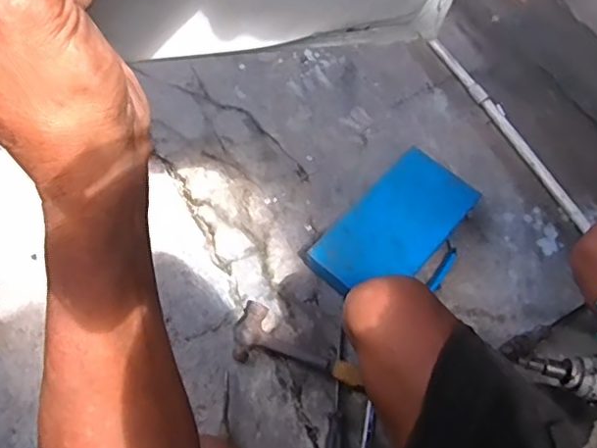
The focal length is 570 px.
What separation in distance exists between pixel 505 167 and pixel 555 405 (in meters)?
0.47

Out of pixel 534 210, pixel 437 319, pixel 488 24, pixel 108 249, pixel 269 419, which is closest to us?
pixel 108 249

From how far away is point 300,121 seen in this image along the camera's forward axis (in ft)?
3.57

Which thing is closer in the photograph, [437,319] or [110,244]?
[110,244]

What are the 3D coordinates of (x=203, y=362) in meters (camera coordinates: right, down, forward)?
(-0.147, 0.209, 0.857)

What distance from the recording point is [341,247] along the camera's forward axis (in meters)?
0.91

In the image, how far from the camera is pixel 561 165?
1.14m

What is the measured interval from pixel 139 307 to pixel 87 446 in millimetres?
68

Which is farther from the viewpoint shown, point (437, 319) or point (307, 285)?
point (307, 285)

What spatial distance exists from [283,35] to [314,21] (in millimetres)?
26

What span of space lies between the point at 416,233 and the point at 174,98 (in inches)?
20.74

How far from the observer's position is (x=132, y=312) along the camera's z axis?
253mm

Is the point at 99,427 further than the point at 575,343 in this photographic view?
No

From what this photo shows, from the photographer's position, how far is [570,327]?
37.79 inches

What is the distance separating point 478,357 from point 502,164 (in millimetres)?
597

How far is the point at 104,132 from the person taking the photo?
0.696ft

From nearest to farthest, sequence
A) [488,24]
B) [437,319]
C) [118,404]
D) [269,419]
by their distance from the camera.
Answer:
[118,404] < [437,319] < [269,419] < [488,24]

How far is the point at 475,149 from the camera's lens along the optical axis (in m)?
1.11

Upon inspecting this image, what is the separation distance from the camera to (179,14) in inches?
14.68

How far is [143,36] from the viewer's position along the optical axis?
0.38 m

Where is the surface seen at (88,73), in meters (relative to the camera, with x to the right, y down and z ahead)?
(-0.076, -0.055, 0.199)

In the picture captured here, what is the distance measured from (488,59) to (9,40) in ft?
3.90

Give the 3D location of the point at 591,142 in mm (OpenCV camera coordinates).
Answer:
(571, -161, 1144)
